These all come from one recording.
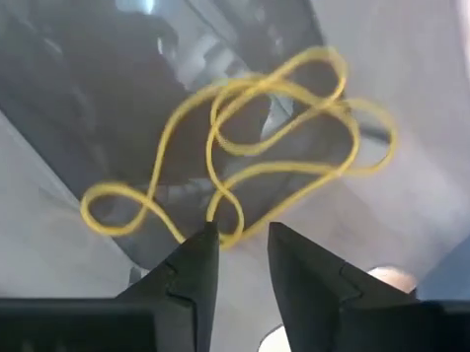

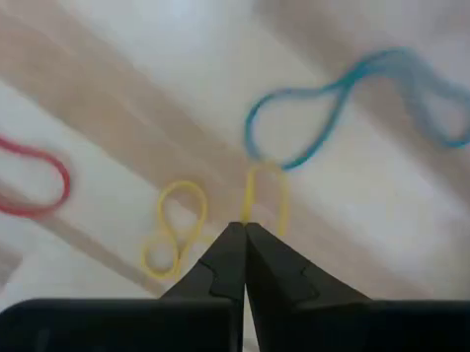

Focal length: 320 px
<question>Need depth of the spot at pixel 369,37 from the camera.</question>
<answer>16.0 centimetres</answer>
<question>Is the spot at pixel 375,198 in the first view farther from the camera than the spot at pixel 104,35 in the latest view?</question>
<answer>Yes</answer>
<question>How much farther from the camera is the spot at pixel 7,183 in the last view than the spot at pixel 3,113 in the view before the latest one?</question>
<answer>2.2 centimetres</answer>
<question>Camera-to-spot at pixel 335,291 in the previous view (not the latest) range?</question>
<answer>6.3 centimetres</answer>
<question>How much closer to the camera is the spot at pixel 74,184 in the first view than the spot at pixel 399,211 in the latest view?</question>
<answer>5.4 centimetres</answer>
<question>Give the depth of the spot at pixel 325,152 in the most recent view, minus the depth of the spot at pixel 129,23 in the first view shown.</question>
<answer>5.2 centimetres</answer>
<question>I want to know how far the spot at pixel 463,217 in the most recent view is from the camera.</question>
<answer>19.0 centimetres</answer>
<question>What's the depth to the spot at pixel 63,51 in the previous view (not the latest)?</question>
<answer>11.0 centimetres</answer>
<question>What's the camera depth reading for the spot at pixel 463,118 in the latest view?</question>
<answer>17.9 centimetres</answer>
